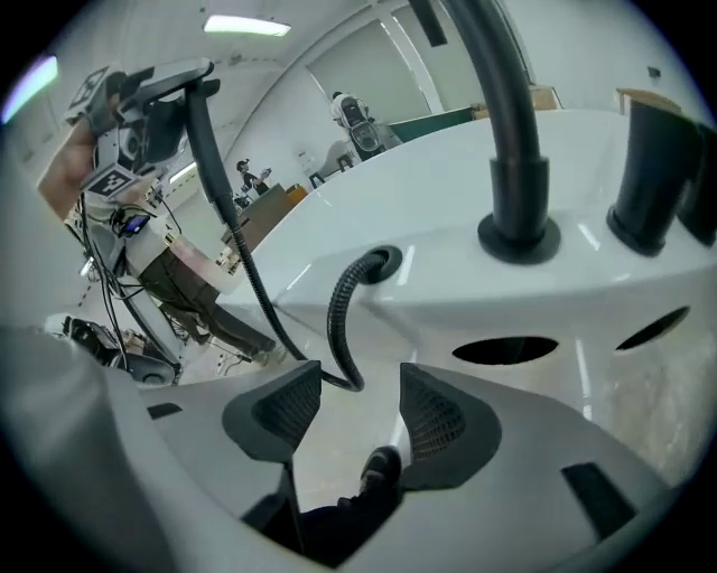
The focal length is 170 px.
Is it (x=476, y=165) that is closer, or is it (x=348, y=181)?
(x=476, y=165)

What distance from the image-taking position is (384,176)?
0.673 metres

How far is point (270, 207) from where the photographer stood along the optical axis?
1286 millimetres

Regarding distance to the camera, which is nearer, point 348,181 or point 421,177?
point 421,177

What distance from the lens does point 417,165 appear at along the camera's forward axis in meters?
0.590

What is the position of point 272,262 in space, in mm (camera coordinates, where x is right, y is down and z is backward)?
(-318, -71, -604)

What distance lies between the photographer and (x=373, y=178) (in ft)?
2.291

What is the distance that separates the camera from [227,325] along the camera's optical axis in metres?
0.767

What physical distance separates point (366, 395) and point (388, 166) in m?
0.923

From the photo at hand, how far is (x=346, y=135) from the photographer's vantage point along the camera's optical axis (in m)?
2.837

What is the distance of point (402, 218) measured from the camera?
2.504 ft

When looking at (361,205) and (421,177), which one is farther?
(361,205)

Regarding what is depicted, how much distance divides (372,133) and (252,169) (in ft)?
13.036

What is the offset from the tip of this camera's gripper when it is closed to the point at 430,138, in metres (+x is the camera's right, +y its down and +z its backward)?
(0.291, -0.601, -0.399)

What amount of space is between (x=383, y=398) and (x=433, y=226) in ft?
2.436

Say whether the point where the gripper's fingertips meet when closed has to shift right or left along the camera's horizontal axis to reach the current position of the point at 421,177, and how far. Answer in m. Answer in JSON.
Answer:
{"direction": "right", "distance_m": 0.277}

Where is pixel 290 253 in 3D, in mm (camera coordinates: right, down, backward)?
(-270, -113, -664)

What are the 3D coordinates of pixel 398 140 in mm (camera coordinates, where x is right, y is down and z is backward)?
(783, -2650, -2607)

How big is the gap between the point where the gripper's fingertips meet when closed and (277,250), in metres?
0.636

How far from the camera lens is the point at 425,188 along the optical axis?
0.638 meters

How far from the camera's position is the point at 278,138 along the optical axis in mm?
3148

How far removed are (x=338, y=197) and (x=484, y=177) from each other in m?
0.662

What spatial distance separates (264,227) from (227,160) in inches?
211.52

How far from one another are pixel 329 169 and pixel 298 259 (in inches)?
56.43
